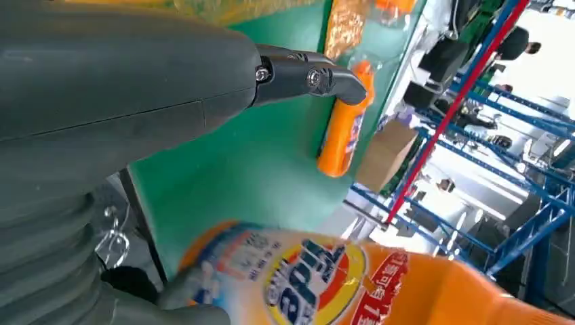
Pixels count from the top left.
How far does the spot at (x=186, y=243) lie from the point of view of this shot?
About 442 mm.
